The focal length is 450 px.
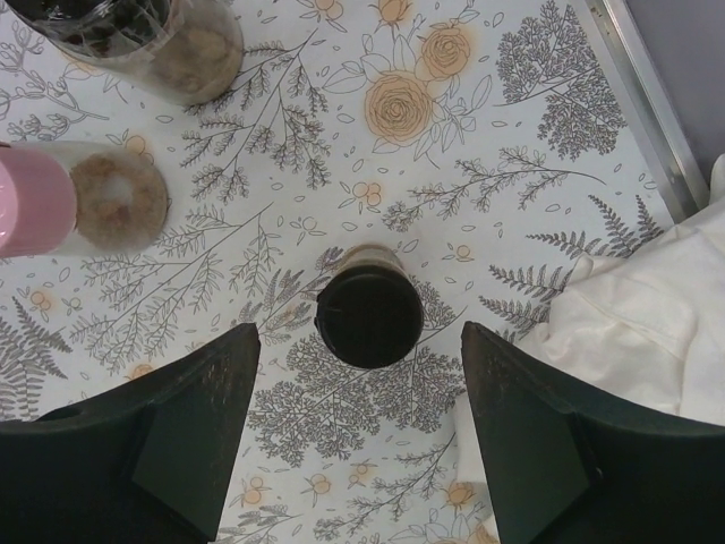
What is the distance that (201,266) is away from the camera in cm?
27.4

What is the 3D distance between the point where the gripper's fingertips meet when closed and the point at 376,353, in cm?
2.4

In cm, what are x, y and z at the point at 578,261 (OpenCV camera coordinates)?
(13.1, -1.0, 26.9)

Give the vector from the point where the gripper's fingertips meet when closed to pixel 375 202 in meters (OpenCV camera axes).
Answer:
(0.009, -0.064, 0.116)

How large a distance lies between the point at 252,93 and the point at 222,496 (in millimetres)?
219

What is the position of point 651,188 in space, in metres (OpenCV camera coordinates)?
(0.171, -0.052, 0.261)

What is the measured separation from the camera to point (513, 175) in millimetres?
261

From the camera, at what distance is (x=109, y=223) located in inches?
8.64

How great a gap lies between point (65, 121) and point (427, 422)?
0.288 meters

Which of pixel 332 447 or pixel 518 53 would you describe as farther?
pixel 332 447

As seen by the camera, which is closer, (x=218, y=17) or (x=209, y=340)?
(x=218, y=17)

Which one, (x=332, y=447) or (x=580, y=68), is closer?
(x=580, y=68)

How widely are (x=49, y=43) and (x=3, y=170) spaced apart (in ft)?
0.473

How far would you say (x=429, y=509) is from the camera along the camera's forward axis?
0.974ft

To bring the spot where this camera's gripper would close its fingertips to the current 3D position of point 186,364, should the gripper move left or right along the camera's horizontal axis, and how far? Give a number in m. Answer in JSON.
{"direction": "left", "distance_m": 0.040}

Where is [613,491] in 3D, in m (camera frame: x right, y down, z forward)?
(0.035, 0.030, 0.061)

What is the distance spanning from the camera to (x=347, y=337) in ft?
0.555

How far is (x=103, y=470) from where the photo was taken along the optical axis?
61 millimetres

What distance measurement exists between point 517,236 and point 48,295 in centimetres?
29.4

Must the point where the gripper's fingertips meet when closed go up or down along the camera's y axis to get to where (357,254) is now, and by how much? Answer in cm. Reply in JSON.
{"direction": "up", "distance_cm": 3.2}

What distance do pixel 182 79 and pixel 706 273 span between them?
0.287 m

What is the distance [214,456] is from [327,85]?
21.4cm

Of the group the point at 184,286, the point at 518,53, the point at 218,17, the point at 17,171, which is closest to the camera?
the point at 17,171

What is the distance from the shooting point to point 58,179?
18.3 centimetres

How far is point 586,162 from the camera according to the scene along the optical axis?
259 mm

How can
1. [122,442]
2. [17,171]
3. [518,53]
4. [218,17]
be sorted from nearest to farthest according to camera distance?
[122,442]
[17,171]
[218,17]
[518,53]

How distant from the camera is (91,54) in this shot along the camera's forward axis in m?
0.170
